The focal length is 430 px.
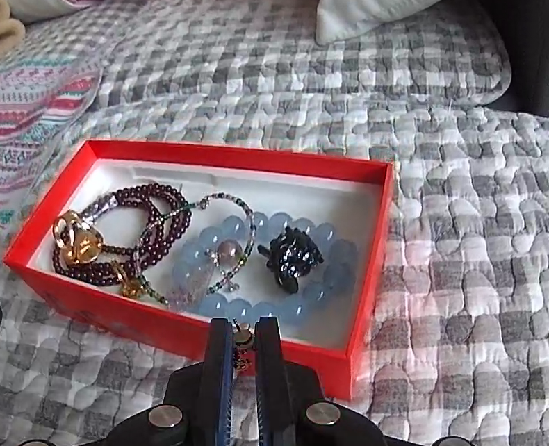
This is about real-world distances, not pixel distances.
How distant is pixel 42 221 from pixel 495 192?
0.874 feet

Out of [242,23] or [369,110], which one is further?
[242,23]

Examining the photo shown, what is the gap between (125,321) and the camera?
0.19 m

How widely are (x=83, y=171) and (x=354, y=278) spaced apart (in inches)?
6.81

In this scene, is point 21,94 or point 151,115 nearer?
point 151,115

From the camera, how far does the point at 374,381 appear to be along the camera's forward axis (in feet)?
0.60

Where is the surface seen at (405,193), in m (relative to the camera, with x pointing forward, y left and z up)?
(0.248, -0.079, 0.018)

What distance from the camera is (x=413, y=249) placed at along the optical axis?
22.4 centimetres

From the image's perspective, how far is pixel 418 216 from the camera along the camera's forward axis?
0.778 ft

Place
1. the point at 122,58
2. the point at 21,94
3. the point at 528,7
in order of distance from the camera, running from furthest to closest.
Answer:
1. the point at 21,94
2. the point at 122,58
3. the point at 528,7

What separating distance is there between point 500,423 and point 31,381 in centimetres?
24.6

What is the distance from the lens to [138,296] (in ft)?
0.62

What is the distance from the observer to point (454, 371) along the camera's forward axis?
0.18 meters

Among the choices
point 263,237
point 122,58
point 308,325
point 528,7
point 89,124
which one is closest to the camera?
point 308,325

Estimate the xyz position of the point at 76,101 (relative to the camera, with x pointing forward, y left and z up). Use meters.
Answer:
(0.440, 0.227, 0.141)

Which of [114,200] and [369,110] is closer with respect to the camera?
[114,200]

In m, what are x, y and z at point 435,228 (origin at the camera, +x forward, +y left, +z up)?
(0.229, -0.091, -0.003)

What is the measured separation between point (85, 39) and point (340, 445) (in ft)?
2.45

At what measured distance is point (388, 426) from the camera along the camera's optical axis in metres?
0.17

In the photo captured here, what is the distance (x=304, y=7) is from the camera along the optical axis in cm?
48.1

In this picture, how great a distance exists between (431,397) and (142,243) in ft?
0.51

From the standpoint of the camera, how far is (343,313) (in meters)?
0.16

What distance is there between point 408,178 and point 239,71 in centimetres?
21.8
